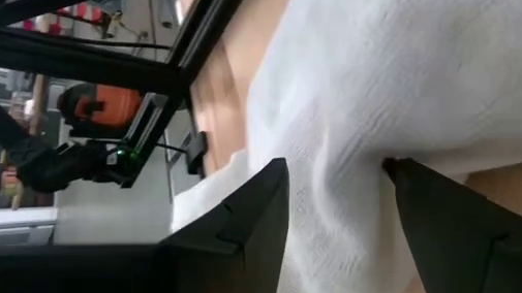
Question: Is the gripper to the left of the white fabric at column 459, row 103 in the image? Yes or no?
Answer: Yes

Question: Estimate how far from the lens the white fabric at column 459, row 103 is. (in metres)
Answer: It's roughly 0.101 m from the lens.

